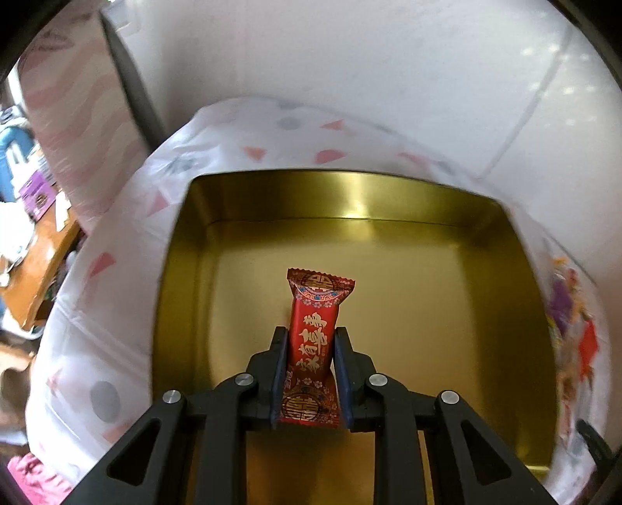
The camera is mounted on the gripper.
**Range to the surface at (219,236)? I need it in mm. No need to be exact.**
172

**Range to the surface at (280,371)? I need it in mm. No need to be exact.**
85

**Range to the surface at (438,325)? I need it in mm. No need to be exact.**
161

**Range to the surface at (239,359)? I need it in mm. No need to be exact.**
136

